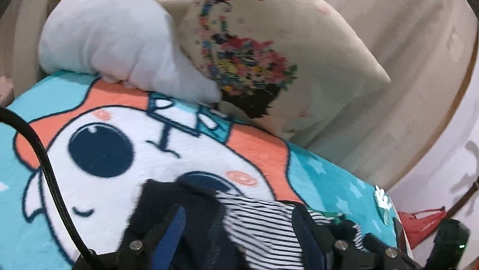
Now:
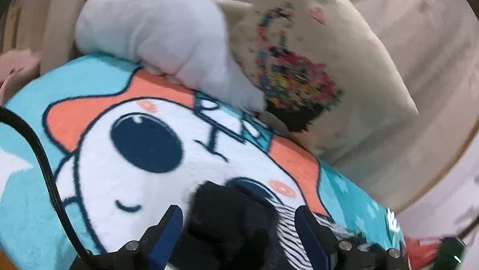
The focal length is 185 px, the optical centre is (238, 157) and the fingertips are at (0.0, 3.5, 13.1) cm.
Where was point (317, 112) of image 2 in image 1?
[274, 94]
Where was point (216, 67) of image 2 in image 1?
[164, 65]
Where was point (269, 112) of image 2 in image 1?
[225, 101]
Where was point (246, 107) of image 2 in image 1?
[202, 100]
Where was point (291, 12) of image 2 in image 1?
out of view
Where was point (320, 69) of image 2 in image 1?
[267, 48]
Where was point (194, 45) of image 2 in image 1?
[139, 48]
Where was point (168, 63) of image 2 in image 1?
[119, 70]
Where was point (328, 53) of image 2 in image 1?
[273, 29]
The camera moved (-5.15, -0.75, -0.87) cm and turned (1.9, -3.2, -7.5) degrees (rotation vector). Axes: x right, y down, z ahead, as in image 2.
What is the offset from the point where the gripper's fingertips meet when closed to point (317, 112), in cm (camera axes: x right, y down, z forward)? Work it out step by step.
Same point in image 1: (274, 94)
Lens distortion: too large to triangulate
Depth ≈ 29.8 cm
Right of the camera ≈ 13.8 cm
Down from the camera ≈ -7.9 cm
From the fingertips = (right, down, depth) - fingertips = (13.8, -7.9, 29.8) - (0.0, 3.5, 13.1) = (13.8, -11.4, 16.7) cm
If I closed now, would that point be between the fingertips? no
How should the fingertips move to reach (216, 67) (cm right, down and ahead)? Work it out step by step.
Same point in image 1: (164, 65)
Lens distortion: too large to triangulate
Depth ≈ 28.3 cm
Right of the camera ≈ -3.7 cm
Down from the camera ≈ -15.1 cm
From the fingertips = (right, down, depth) - fingertips = (-3.7, -15.1, 28.3) - (0.0, 3.5, 13.1) = (-3.7, -18.6, 15.2) cm
If I closed now, would that point be between the fingertips? no
